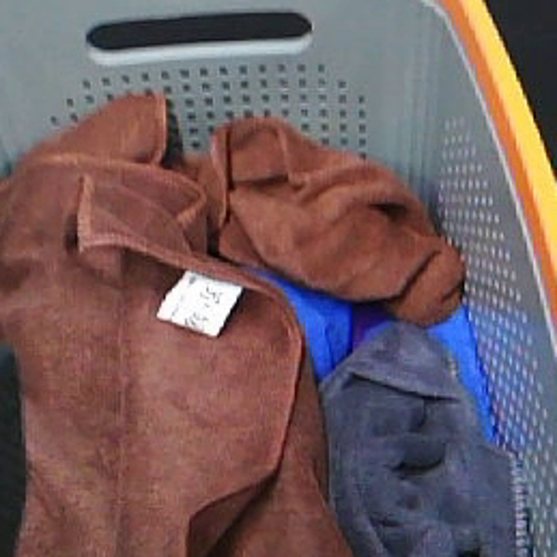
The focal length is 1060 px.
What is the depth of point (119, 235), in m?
0.43
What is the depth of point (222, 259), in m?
0.55
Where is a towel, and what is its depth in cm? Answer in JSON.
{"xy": [149, 422], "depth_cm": 41.2}
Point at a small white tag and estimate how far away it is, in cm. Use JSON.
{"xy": [198, 300], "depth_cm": 45.5}
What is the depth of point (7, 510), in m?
0.11
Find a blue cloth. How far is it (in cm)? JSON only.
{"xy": [334, 319], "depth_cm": 51.3}
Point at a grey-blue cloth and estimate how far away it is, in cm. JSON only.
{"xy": [444, 508], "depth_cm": 41.2}
